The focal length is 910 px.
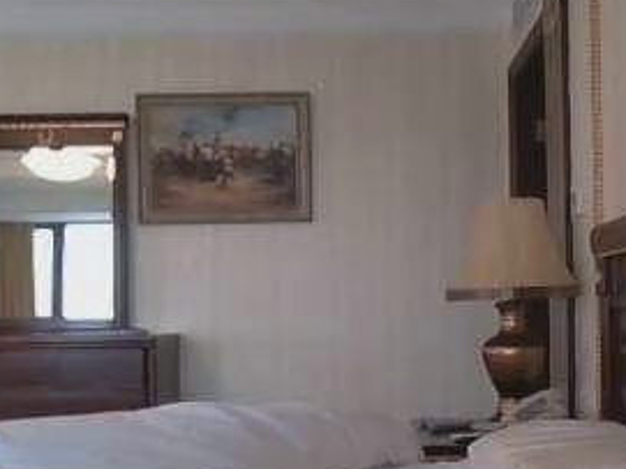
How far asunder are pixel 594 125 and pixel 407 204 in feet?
5.23

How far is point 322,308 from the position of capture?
13.514ft

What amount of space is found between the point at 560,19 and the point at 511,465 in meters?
1.85

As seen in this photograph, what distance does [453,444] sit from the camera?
239.0 centimetres

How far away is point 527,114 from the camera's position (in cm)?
393.4

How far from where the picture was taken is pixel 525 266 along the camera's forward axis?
8.933 ft

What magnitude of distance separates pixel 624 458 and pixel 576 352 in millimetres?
1299

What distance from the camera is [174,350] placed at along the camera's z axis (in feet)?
13.15

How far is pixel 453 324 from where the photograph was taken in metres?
4.08

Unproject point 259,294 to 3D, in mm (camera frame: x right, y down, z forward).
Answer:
(-231, 275, 4139)

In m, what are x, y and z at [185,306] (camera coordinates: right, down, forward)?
(-0.562, 0.326, 4.152)

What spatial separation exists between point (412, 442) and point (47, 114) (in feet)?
8.65

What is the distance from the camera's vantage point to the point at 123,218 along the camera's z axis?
13.670 feet

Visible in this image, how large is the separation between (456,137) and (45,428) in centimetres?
311.8

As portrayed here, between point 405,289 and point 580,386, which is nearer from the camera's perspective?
point 580,386

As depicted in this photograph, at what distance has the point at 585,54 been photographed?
9.038ft

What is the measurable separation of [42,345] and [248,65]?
153.4 cm

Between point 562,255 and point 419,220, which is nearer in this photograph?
point 562,255

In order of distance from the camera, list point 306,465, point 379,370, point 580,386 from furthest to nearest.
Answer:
point 379,370 > point 580,386 > point 306,465

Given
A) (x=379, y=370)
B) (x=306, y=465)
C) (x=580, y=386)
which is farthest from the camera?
(x=379, y=370)

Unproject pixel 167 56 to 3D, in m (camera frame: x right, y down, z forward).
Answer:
(-0.649, -0.805, 4.252)

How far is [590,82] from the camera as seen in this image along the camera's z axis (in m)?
2.67

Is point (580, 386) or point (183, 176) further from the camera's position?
point (183, 176)
